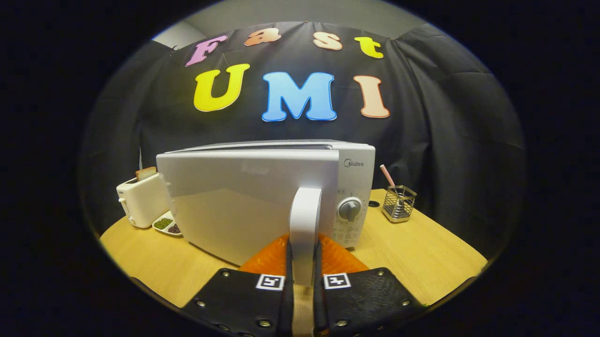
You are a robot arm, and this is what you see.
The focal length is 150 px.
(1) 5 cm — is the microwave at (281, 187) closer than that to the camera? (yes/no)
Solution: no
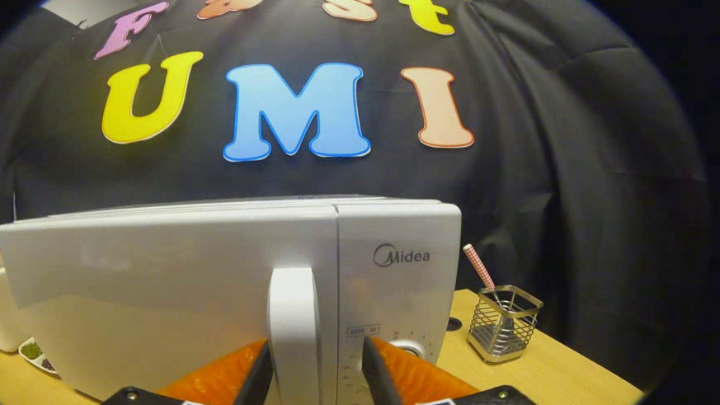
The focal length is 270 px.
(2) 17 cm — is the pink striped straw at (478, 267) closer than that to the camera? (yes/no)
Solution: no
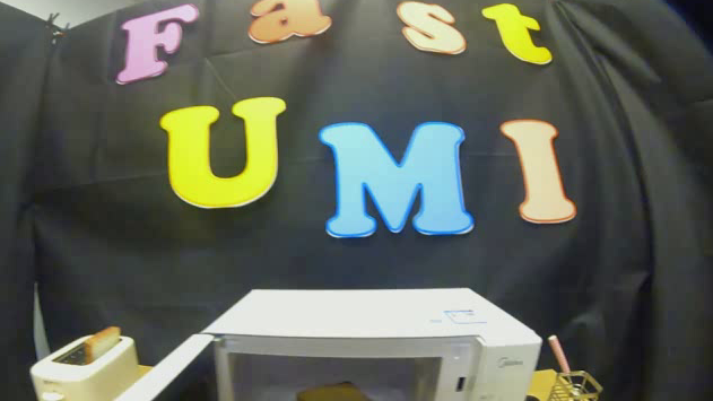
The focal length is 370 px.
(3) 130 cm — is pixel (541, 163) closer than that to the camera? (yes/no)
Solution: yes
